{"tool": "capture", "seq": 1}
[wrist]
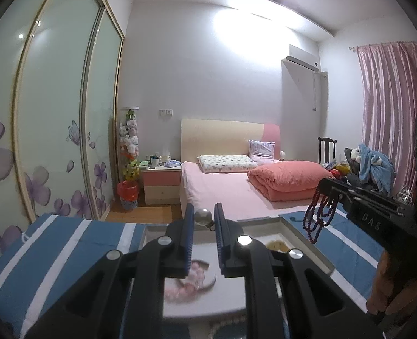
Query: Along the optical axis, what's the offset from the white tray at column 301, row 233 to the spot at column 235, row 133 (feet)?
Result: Along the optical axis, the spot at column 235, row 133 is offset behind the white tray at column 301, row 233 by 6.4 feet.
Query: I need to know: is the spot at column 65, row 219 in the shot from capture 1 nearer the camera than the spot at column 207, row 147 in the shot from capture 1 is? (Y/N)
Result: Y.
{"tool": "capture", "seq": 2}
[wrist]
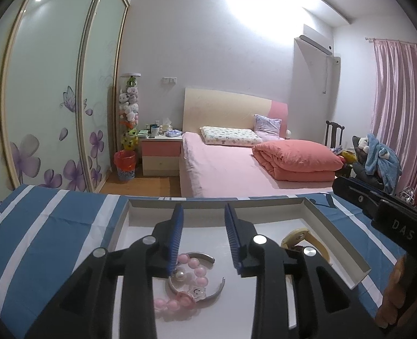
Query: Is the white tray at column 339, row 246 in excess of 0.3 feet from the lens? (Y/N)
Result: Y.
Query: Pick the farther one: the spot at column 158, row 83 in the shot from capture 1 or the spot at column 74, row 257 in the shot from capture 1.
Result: In terms of distance to the camera, between the spot at column 158, row 83 in the shot from capture 1 and the spot at column 74, row 257 in the shot from capture 1 the larger belongs to the spot at column 158, row 83 in the shot from capture 1.
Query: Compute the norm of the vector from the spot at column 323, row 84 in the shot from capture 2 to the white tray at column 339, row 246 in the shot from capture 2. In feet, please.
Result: A string stretched from the spot at column 323, row 84 in the shot from capture 2 to the white tray at column 339, row 246 in the shot from capture 2 would measure 10.3 feet.
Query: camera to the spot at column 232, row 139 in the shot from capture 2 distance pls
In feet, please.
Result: Seen from the camera, the spot at column 232, row 139 in the shot from capture 2 lies at a depth of 5.7 feet.
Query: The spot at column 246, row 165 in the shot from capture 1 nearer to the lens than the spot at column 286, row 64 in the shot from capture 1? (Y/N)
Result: Y.
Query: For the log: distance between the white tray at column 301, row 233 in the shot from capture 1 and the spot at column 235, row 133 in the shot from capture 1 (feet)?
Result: The spot at column 235, row 133 in the shot from capture 1 lies at a distance from the white tray at column 301, row 233 in the shot from capture 1 of about 6.7 feet.
